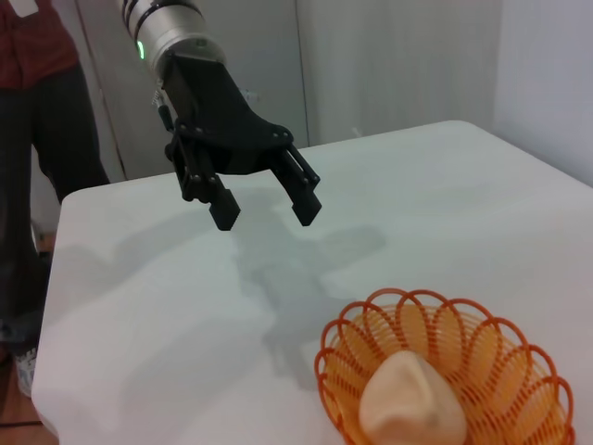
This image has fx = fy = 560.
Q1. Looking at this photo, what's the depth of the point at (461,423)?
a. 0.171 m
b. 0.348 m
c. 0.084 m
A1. b. 0.348 m

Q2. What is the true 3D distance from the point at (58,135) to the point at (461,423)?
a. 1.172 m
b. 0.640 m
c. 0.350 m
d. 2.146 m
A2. a. 1.172 m

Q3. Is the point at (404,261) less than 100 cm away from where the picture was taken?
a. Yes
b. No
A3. a. Yes

